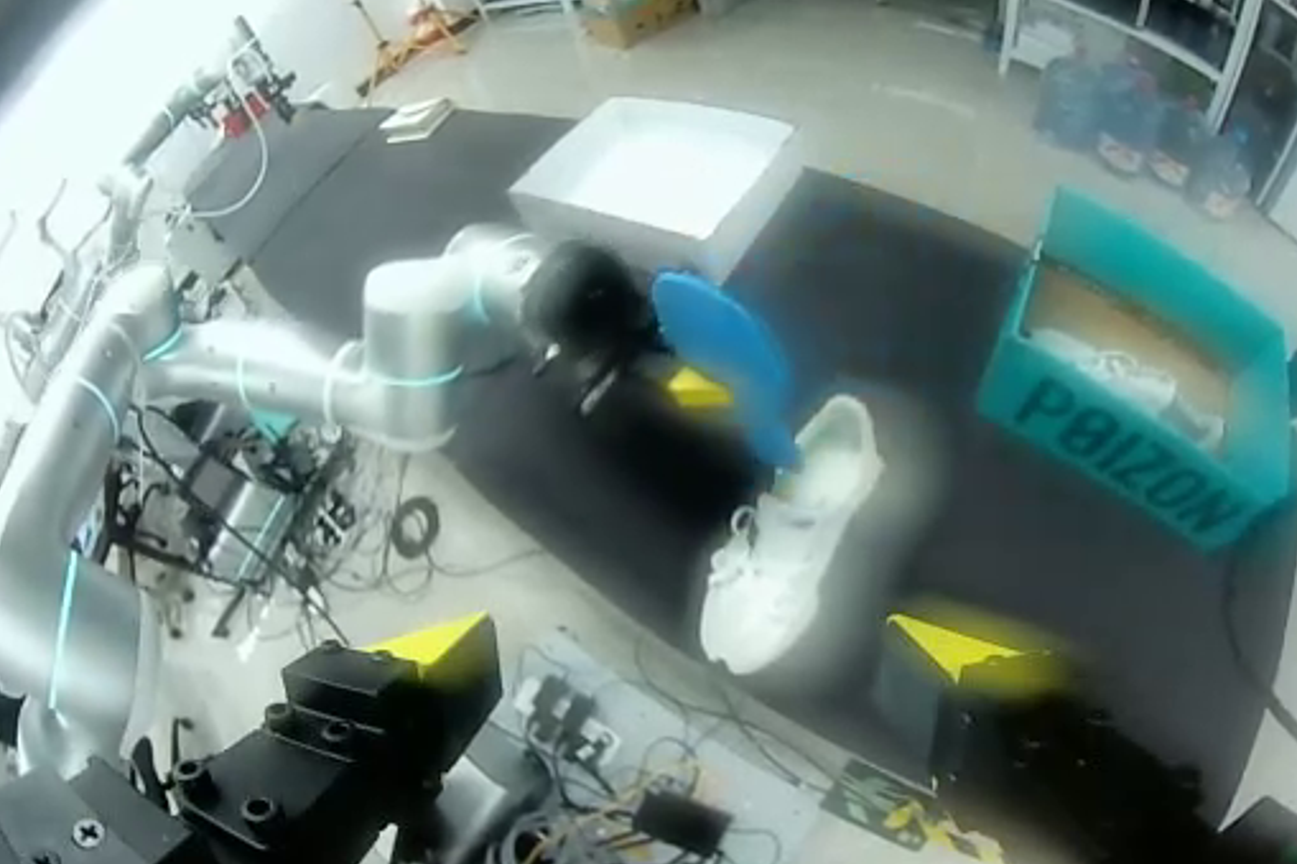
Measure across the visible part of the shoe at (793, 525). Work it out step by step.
Actual size ≈ 28.0 cm
Edges: (729, 667), (851, 398)
Size in the image = √((851 - 729)² + (667 - 398)²) = 295 px
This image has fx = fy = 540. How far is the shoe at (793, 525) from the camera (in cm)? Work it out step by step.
Depth = focal length · actual size / size in the image = 540 · 28.0 / 295 = 51.3 cm
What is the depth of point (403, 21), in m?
3.16
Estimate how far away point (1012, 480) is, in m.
0.54
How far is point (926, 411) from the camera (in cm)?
59.7
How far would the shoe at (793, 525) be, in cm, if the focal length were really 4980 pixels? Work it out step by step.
Depth = focal length · actual size / size in the image = 4980 · 28.0 / 295 = 472.7 cm
